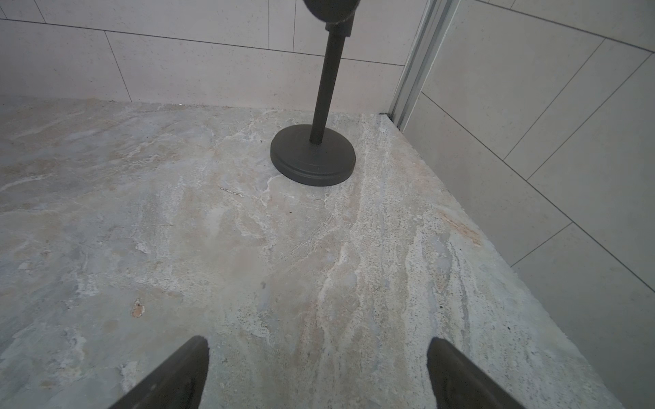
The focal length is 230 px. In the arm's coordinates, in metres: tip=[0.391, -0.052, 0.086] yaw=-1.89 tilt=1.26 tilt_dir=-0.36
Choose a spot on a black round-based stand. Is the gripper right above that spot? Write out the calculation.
Black round-based stand: pixel (313, 155)
Spot straight below the gripper: (306, 387)
Error right in the picture ≈ -0.005 m, after correcting for the viewing angle (in raw pixels, the point is right of the landing spot)
Error up in the picture ≈ 0.214 m
Picture right, in the arm's axes = (cos(yaw), sin(yaw)) = (cos(-1.89), sin(-1.89)) = (-0.314, -0.949)
Picture up, in the arm's axes = (-sin(yaw), cos(yaw)) = (0.949, -0.314)
Move = error right * picture right + error up * picture up = -0.005 * (-0.314, -0.949) + 0.214 * (0.949, -0.314) = (0.205, -0.062) m
New position = tip + move = (0.391, -0.052) + (0.205, -0.062) = (0.596, -0.114) m
Length of the move = sqrt(0.205^2 + (-0.062)^2) = 0.214 m
Lined up (within 0.02 m)? 0.214 >= 0.02, so no
